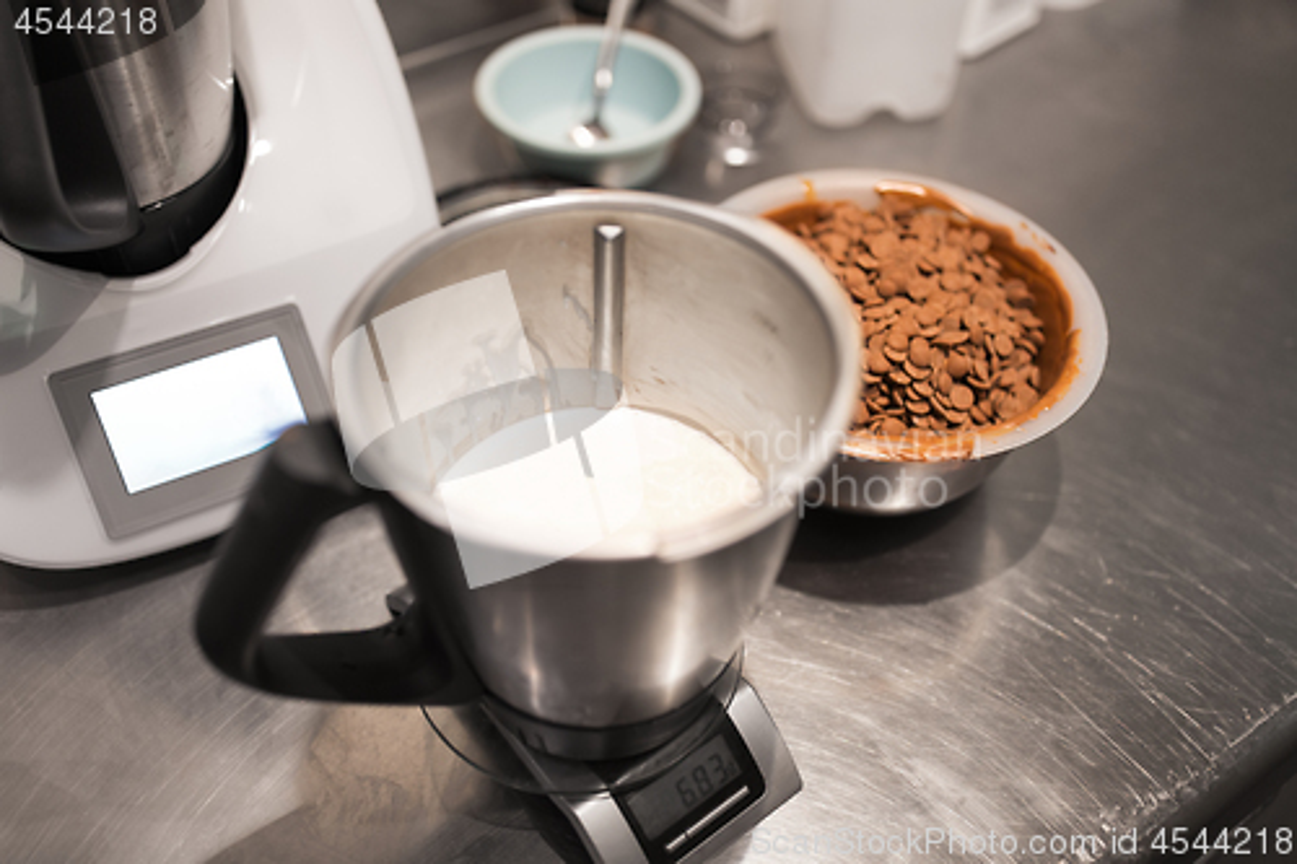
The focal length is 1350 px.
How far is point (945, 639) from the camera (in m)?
0.623
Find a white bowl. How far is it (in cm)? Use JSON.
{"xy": [968, 444], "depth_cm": 56.9}
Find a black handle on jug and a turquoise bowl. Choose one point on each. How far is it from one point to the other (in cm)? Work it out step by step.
Black handle on jug: pixel (268, 572), depth ≈ 42.3 cm
Turquoise bowl: pixel (564, 99), depth ≈ 86.3 cm
Gap in the image plane ≈ 26.5 cm
Depth gap = 86.3 − 42.3 = 44.0 cm
Distance = √(gap in the image plane² + depth gap²) = √(26.5² + 44.0²) = 51.4 cm
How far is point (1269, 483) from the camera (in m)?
0.690
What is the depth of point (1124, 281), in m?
0.798
